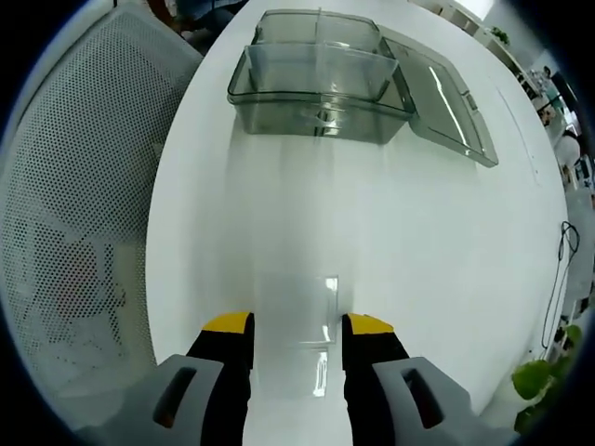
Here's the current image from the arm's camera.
Q: I need to know if pixel (348, 263) is closer than 30 centimetres to the camera.
A: Yes.
Q: Find the depth of pixel (331, 379).
A: The z-distance from the camera to pixel (331, 379) is 11.4 centimetres.
Q: Pixel (315, 320) — depth?
A: In this image, the depth of pixel (315, 320) is roughly 12.0 centimetres.
Q: Compute the depth of pixel (348, 308) in camera coordinates.
A: The depth of pixel (348, 308) is 12.1 centimetres.
Q: If I'm looking through this camera, how far away is pixel (223, 178)?
A: By my estimate, pixel (223, 178) is 13.1 centimetres from the camera.
